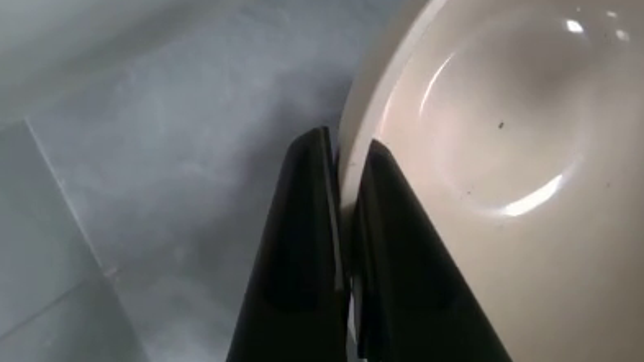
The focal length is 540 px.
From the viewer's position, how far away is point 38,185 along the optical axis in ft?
2.23

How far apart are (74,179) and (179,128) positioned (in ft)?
0.53

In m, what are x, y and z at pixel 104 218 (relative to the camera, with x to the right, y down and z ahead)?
(-0.300, 0.052, 0.722)

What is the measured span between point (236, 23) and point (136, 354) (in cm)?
47.1

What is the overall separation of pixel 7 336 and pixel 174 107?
0.34m

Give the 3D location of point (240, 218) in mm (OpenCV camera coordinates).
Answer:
(-112, 51, 726)

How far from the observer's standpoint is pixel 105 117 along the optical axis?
0.71 meters

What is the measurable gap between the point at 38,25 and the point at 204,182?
0.38 meters

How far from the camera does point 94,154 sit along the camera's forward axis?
713 mm

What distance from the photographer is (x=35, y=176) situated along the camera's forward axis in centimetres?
68.1

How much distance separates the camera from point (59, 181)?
717 millimetres

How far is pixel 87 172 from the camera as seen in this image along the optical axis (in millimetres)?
715

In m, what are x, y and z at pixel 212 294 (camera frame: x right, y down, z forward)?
(-0.153, 0.157, 0.737)

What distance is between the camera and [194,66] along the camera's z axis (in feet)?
2.30

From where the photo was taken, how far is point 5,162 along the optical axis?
0.63m

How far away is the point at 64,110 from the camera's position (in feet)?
2.31

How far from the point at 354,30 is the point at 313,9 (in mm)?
60

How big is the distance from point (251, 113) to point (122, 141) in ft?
0.59
